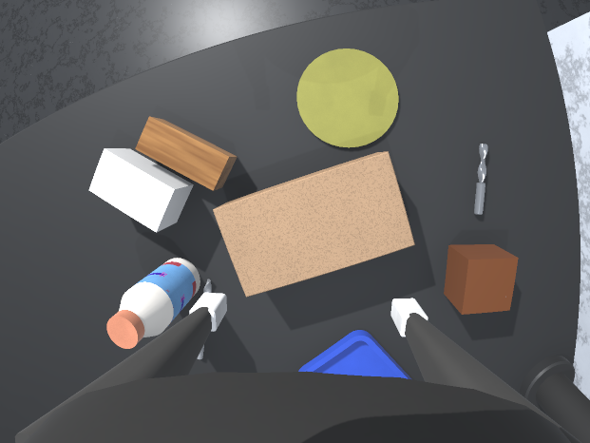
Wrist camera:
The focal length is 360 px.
[request] Of the bottle at pixel (154, 302) and the coaster at pixel (347, 98), which lies nearer to the camera?
[reply] the bottle
[request] What's the camera depth reading for the cube at pixel (480, 278) (cm)?
[reply] about 30.7 cm
[request] Tell me: the block at pixel (185, 153) or the point at (270, 7), which is nearer the camera?
[reply] the block at pixel (185, 153)
[request] Depth reading at the point at (40, 217) (cm)?
[reply] about 38.9 cm
[request] What is the distance between the camera and the point at (507, 215) (cm)?
[reply] about 35.0 cm
[request] Between the point at (552, 263) and the box at pixel (315, 223), which is at greater depth?
[reply] the point at (552, 263)
[request] Looking at this photo, is the point at (266, 236) farther from the camera than the point at (92, 166)?
[reply] no
[request] How far from the camera would you say the point at (104, 81) is (cm)?
[reply] about 99.8 cm
